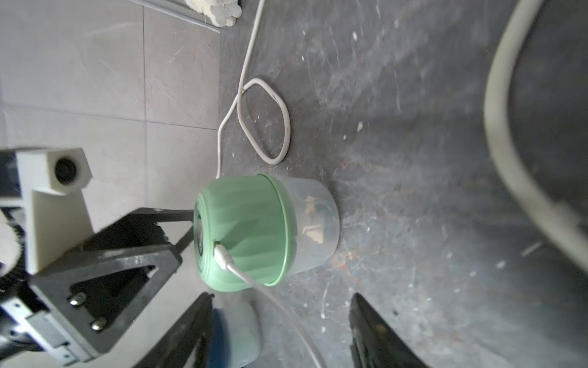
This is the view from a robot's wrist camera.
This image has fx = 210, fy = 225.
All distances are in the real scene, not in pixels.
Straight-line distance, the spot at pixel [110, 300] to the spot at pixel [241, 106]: 32.6 cm.
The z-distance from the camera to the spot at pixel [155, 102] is 55.9 cm.
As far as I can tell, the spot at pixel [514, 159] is 9.0 cm from the camera.
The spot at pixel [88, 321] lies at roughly 14.3 cm from the camera.
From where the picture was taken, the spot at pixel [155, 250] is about 15.1 cm away.
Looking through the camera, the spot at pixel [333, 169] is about 18.7 cm away.
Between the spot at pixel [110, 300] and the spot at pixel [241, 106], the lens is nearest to the spot at pixel [110, 300].
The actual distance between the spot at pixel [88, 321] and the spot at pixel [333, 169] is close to 21.2 cm.
